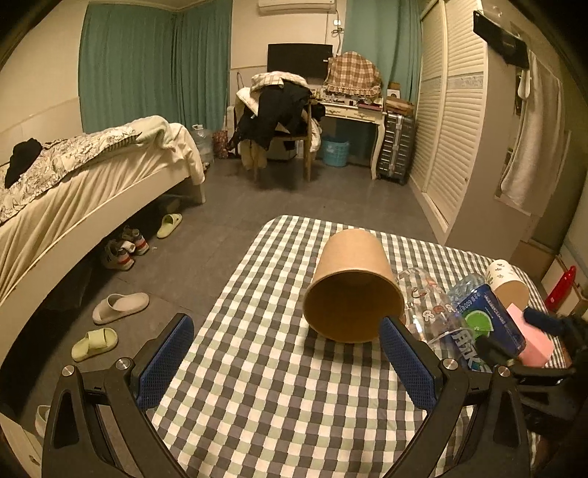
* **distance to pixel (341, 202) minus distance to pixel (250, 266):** 135.3 centimetres
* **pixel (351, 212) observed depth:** 153.2 centimetres
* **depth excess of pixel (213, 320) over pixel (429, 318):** 6.1 centimetres
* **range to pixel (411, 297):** 18.8 centimetres
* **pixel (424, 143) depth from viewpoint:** 167.8 centimetres
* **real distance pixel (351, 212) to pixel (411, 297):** 142.2 centimetres
